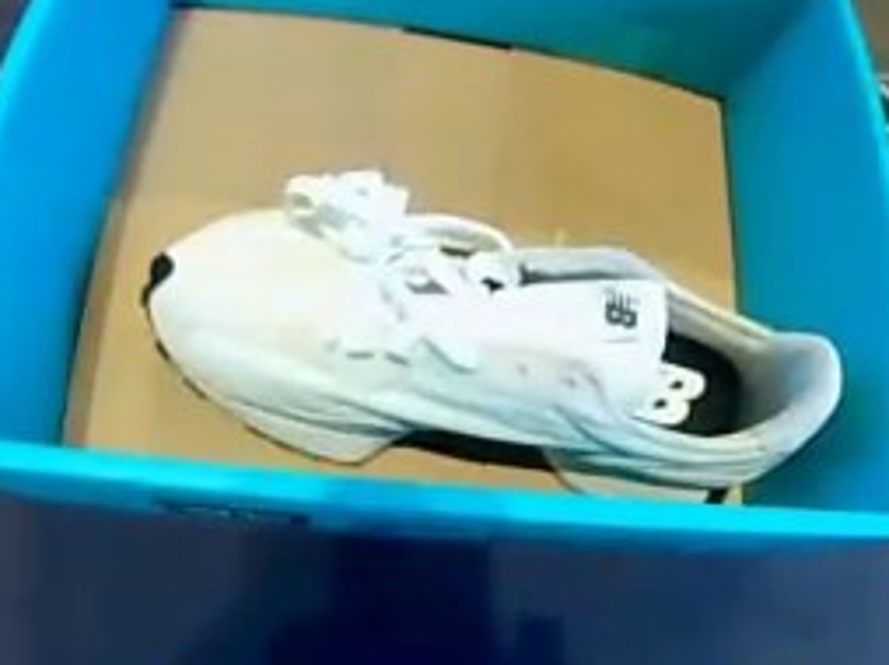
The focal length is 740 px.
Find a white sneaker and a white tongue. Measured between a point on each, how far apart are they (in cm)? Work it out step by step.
White sneaker: pixel (355, 323), depth ≈ 27.1 cm
White tongue: pixel (614, 323), depth ≈ 25.7 cm
Gap across the image ≈ 9.4 cm
Depth gap = 27.1 − 25.7 = 1.4 cm
Total distance = √(gap across the image² + depth gap²) = √(9.4² + 1.4²) = 9.5 cm
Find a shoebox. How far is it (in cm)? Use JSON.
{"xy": [575, 61], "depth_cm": 41.2}
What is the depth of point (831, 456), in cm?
32.0
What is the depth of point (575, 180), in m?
0.399
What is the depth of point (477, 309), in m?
0.267
